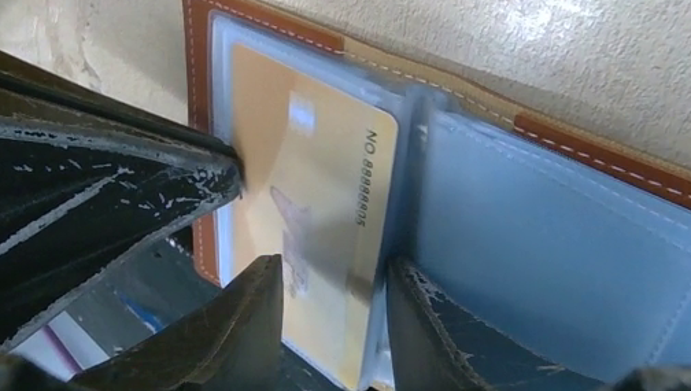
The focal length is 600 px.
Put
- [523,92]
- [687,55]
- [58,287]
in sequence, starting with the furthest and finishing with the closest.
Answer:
[58,287] → [523,92] → [687,55]

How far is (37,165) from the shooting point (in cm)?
12.4

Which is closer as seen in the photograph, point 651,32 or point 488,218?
point 651,32

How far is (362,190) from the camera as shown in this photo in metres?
0.133

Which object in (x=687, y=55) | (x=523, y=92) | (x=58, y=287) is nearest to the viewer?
(x=687, y=55)

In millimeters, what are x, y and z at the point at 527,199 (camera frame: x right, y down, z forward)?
(34, 1, 112)

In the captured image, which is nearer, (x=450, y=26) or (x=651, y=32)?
(x=651, y=32)

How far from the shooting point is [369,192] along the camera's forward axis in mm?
133

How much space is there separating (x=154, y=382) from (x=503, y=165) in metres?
0.073

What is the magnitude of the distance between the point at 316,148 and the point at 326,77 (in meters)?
0.018

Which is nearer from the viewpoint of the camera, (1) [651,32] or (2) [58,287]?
(1) [651,32]

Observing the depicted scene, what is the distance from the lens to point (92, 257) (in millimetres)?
145

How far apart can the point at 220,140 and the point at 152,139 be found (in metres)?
0.026

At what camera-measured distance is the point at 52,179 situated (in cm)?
12.7

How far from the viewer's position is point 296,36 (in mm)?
138

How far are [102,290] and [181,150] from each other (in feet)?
0.573

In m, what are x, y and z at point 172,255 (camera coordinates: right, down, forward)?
(-0.068, 0.023, 0.233)

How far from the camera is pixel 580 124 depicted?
0.106 metres

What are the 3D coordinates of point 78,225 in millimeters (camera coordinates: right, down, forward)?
(-62, 7, 138)

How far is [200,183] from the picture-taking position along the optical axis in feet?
0.500

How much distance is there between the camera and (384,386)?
169 millimetres

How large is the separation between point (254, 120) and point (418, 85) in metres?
0.049

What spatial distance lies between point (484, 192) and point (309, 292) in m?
0.064
